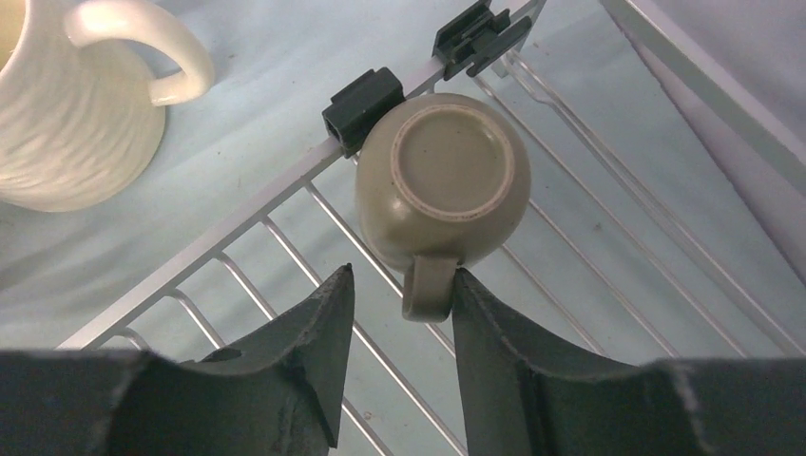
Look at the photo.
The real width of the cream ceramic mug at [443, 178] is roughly 56 mm.
